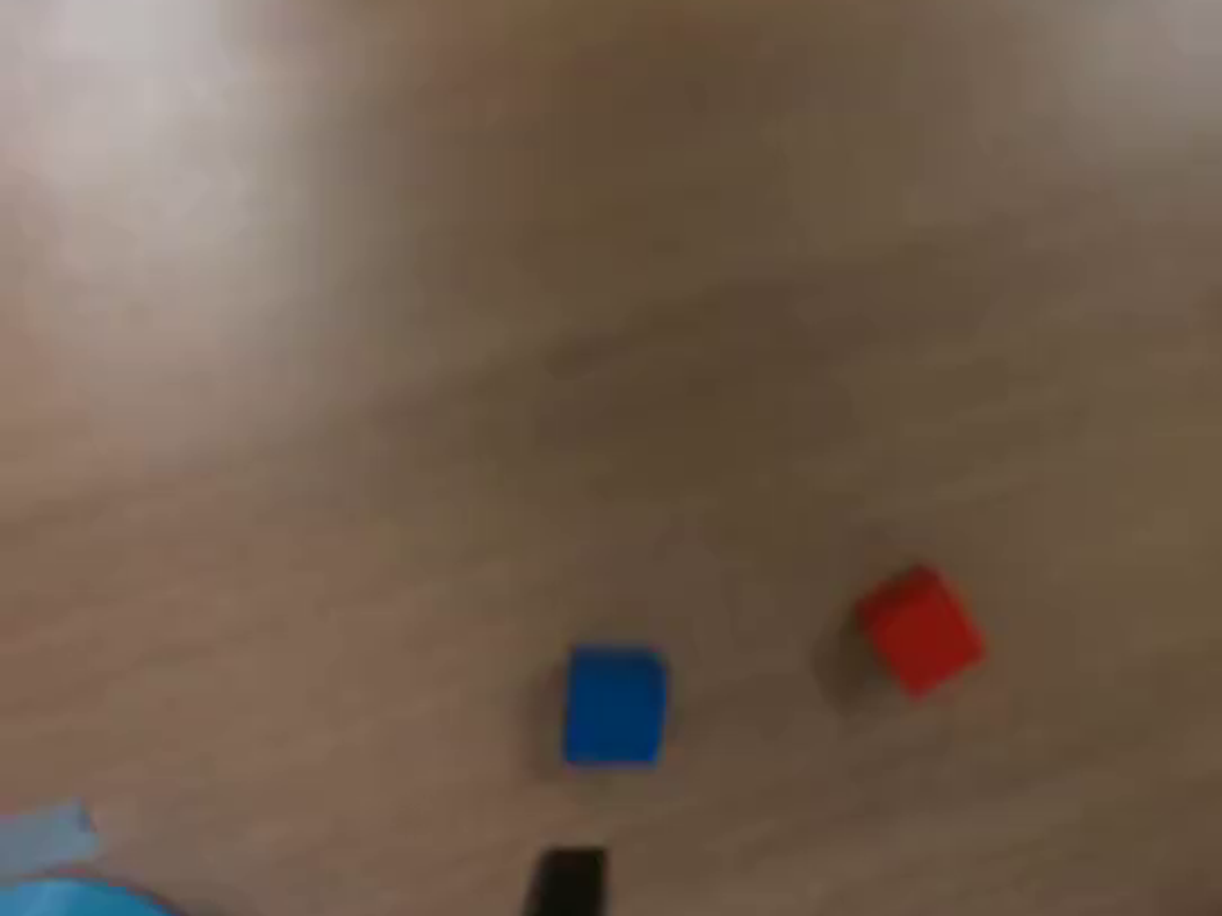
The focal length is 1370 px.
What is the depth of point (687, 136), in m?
0.384
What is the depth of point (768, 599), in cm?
39.6
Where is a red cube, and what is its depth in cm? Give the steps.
Position in the image: (917, 624)
Edge pixels: (889, 583), (951, 675)
Size in the image = √((951 - 889)² + (675 - 583)²) = 111 px
Physical size ≈ 3.0 cm
Depth = focal length · physical size / size in the image = 1370 · 3.0 / 111 = 37.0 cm
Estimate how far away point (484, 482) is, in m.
0.384
